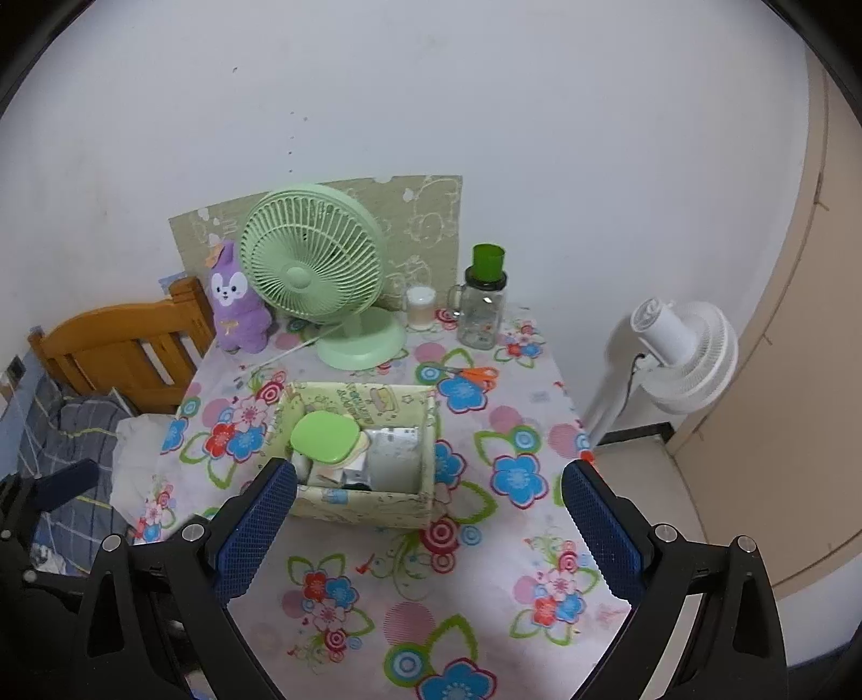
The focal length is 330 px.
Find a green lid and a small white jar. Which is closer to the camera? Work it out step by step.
Green lid: pixel (325, 436), depth ~ 40.4 cm
Small white jar: pixel (421, 307), depth ~ 61.3 cm
Comparison: 40.4 < 61.3
Closer to the camera: green lid
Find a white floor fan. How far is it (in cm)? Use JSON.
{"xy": [679, 345], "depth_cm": 58.5}
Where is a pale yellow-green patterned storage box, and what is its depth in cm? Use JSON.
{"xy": [367, 506], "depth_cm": 31.9}
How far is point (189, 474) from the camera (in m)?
0.41
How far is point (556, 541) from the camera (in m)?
0.36
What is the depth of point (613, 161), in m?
0.49
